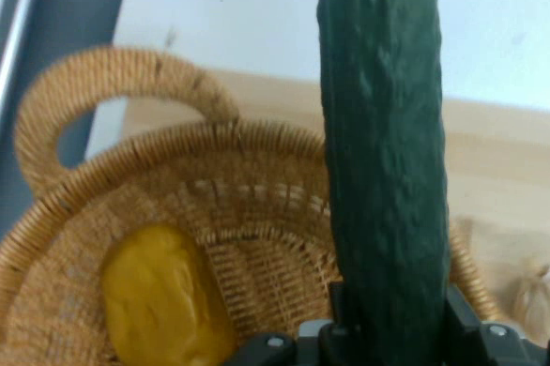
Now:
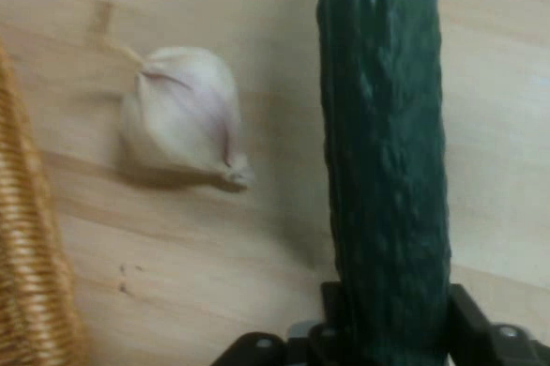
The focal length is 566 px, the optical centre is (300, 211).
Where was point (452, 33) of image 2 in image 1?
out of view
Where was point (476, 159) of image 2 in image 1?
out of view
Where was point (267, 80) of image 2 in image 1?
out of view
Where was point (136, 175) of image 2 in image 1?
hidden
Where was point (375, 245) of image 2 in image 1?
moved
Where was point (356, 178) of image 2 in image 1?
moved
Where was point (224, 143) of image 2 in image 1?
out of view
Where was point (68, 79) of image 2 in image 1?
hidden
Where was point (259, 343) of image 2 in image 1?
on the gripper
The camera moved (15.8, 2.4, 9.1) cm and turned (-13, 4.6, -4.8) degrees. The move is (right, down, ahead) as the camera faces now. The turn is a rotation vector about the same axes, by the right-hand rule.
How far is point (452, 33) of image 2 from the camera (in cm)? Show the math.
In image 1: out of view, so can't triangulate
Estimated depth ~ 23.6 cm
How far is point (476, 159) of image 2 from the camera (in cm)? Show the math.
In image 1: out of view, so can't triangulate
Estimated depth ~ 23.7 cm
